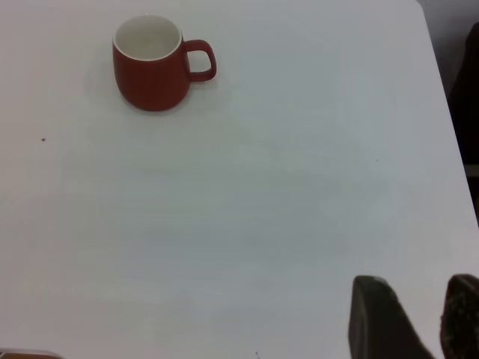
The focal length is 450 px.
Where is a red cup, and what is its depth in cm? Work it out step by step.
Pixel: (153, 76)
Edges: (129, 20), (184, 95)
Apparent size = √((184 − 129)² + (95 − 20)²) = 93 px
Physical size ≈ 10.7 cm
Distance from the camera = focal length × physical size / apparent size = 450 × 10.7 / 93 = 51.8 cm
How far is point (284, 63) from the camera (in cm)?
63.5
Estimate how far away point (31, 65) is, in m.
0.614
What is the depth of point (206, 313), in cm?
46.0
